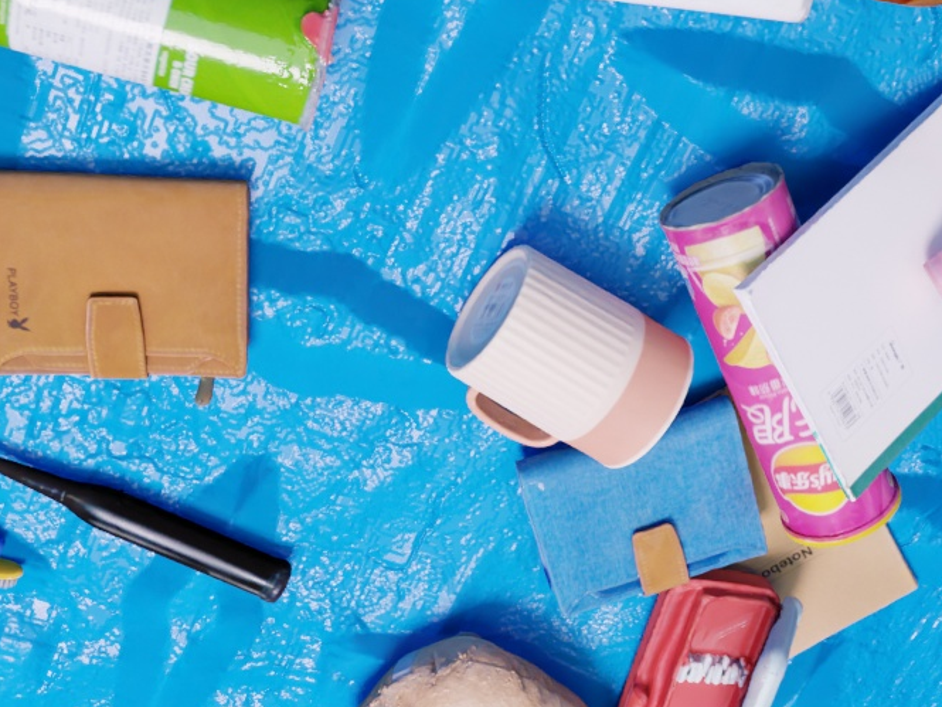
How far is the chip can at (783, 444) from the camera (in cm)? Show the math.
Edge pixels: (712, 175), (848, 541)
True span across the view ≈ 21.4 cm
Span in the image = √((848 - 712)² + (541 - 175)²) = 390 px
Focal length ≈ 1300 px
Distance from the camera = focal length × true span / span in the image = 1300 × 21.4 / 390 = 71.3 cm
